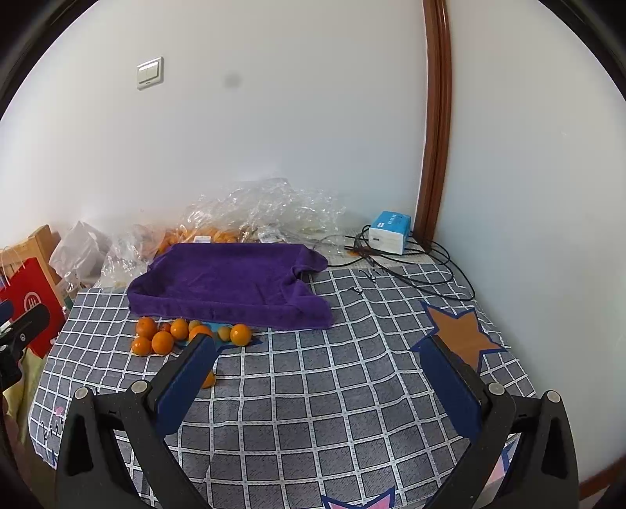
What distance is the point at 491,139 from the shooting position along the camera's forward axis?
14.76 inches

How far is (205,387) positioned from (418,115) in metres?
0.794

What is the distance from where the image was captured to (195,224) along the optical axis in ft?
1.895

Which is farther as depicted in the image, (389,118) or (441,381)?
(389,118)

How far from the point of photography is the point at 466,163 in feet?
1.593

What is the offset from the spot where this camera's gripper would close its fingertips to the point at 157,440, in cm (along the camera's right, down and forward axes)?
(-4.4, 1.0, -8.8)

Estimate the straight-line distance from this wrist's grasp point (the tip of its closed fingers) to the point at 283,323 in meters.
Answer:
0.255

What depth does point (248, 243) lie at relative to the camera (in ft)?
1.753

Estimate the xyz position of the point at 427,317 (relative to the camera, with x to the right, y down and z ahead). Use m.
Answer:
(0.195, 0.091, 0.391)

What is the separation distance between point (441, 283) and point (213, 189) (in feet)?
2.046

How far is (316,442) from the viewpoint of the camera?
0.224m

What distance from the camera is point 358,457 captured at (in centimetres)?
20.6

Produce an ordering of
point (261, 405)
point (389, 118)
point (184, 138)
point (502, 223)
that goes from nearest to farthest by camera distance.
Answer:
point (261, 405)
point (502, 223)
point (184, 138)
point (389, 118)

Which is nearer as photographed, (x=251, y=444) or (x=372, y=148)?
(x=251, y=444)

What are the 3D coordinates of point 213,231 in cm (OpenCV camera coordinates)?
(-27.0, -8.9, 57.8)

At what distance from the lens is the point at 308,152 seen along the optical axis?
1.932 feet

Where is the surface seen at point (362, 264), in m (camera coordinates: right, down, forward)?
(0.100, -0.005, 0.537)

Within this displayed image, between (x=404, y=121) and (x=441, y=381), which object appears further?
(x=404, y=121)

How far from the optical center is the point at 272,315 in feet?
1.205

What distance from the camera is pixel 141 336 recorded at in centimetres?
31.5

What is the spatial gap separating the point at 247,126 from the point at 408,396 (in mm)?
663

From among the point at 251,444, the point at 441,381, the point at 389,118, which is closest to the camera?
the point at 441,381

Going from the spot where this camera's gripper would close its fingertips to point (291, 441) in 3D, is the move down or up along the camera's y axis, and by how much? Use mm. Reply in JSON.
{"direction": "down", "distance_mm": 165}

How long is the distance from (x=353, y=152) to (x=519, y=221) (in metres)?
0.452

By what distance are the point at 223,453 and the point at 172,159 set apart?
681 millimetres

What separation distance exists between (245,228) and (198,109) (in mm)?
362

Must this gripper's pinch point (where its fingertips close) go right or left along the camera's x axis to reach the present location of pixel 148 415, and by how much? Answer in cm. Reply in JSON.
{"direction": "left", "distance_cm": 5.3}
